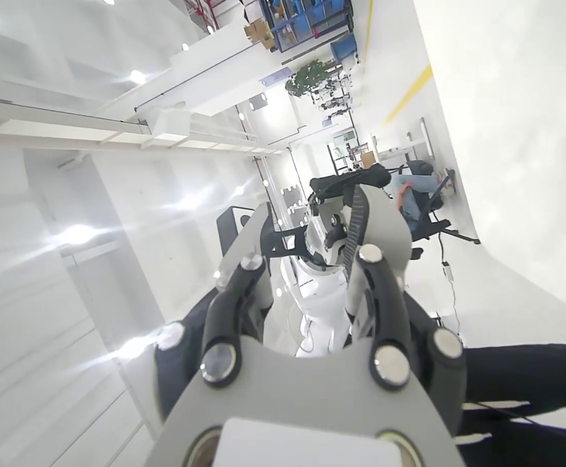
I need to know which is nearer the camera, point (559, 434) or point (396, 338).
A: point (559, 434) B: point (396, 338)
B
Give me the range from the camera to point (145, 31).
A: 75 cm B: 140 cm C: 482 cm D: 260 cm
C
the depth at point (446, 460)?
5 cm
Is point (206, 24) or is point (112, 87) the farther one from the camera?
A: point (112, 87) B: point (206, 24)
B
